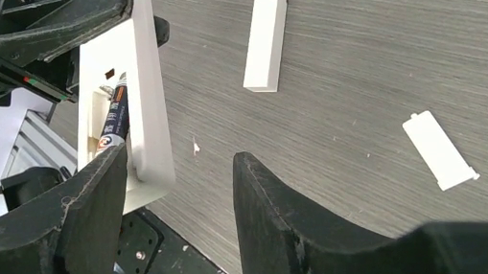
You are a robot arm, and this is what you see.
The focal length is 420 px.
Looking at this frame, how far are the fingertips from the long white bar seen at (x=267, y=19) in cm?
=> 32.1
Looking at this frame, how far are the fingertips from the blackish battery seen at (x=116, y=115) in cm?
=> 3.5
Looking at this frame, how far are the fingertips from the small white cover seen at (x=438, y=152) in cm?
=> 27.3
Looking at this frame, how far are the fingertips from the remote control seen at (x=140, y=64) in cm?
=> 4.9
